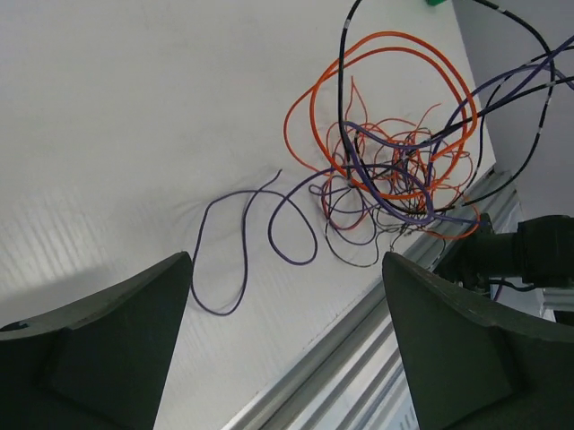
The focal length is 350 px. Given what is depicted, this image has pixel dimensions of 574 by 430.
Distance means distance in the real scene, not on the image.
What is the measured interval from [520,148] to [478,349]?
0.787 metres

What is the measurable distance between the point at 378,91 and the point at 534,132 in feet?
1.531

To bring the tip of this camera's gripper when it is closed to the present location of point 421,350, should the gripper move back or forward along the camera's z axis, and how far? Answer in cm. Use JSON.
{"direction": "back", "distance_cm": 4.6}

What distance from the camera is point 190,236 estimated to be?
0.768 ft

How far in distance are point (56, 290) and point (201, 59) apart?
0.184 m

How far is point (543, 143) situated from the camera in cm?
65.1

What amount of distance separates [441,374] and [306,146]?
0.251 metres

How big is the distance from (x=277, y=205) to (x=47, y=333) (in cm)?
22.5

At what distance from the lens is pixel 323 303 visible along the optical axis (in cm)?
30.6

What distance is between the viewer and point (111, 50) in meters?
0.216

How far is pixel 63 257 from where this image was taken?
0.187 m

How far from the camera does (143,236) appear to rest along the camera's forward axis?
21.5 cm

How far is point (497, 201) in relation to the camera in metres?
0.629

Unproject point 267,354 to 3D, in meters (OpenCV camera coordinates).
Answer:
(-0.005, 0.099, 0.263)

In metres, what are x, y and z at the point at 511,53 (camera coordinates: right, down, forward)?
(0.456, -0.327, 0.633)

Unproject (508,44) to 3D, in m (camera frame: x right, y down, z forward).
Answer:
(0.449, -0.344, 0.632)

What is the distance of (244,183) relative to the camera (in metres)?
0.267

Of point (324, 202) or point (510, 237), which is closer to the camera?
point (324, 202)

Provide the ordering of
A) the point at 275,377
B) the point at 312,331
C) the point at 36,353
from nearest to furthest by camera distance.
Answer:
the point at 36,353 < the point at 275,377 < the point at 312,331

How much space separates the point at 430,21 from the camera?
1.756 feet

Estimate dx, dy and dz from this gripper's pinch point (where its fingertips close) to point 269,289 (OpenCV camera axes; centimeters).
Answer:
(-0.2, 3.4, 12.1)

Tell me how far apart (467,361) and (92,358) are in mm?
84

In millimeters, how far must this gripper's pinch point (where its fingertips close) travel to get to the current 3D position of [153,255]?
100

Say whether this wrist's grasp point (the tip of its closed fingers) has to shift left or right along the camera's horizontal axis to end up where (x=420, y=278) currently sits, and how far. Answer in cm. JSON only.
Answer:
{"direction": "right", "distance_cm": 4.7}

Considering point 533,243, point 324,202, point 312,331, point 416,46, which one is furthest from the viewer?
point 416,46

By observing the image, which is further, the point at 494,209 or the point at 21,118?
the point at 494,209

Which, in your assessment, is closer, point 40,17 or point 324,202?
point 40,17
